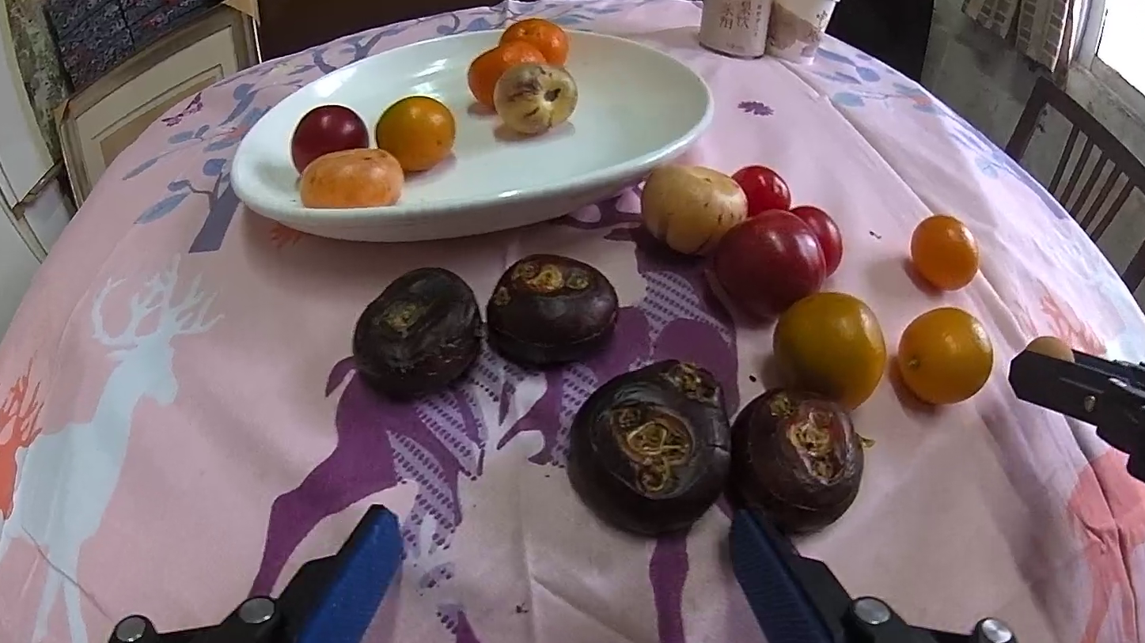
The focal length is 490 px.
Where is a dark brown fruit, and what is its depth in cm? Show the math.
Pixel: (650, 433)
Edges: (649, 365), (649, 534)
Apparent size = 534 - 365 = 169 px
Physical size ≈ 4.4 cm
Distance = focal length · physical size / apparent size = 490 · 4.4 / 169 = 12.8 cm
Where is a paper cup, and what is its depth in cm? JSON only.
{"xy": [800, 8], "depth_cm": 30.8}
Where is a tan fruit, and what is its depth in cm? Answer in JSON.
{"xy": [536, 97], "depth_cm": 20.5}
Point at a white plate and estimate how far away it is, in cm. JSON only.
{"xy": [642, 104], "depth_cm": 24.6}
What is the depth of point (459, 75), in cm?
28.6
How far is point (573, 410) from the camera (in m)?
0.145
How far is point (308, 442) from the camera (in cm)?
13.8
